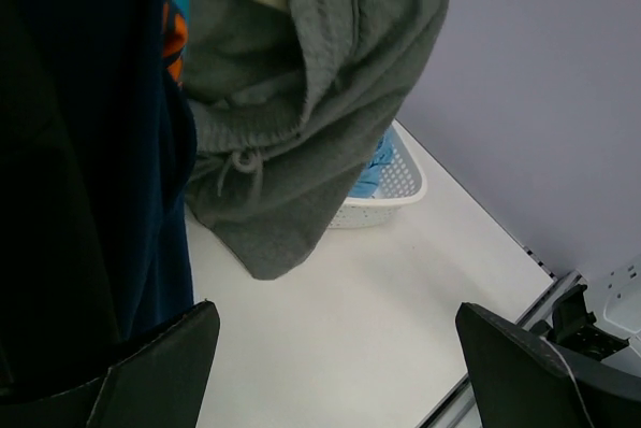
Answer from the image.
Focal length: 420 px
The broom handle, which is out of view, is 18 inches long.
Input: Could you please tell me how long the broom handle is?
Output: The broom handle is 18 inches long.
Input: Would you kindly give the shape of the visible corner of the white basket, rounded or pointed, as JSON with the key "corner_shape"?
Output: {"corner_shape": "rounded"}
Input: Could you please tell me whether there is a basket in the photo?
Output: Yes, there is a basket in the photo.
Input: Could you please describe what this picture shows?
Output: Grey-green and dark blue garments hang in front of a gripper's two dark fingers, above a white surface with a white perforated basket holding something blue.
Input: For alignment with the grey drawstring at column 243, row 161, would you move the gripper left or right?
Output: Left.
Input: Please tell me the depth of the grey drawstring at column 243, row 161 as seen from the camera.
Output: About 37.3cm.
